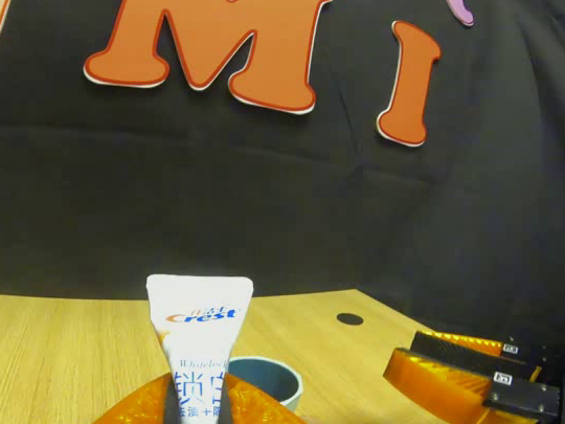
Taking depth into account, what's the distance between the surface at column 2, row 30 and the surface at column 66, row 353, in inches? 24.1 inches.
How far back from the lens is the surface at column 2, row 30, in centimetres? 33.2 centimetres.
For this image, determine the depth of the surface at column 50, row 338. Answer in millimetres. 376 millimetres.
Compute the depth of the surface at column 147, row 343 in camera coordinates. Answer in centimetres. 44.2 centimetres.
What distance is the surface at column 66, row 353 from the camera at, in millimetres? 355 millimetres.
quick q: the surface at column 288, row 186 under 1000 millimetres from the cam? Yes.
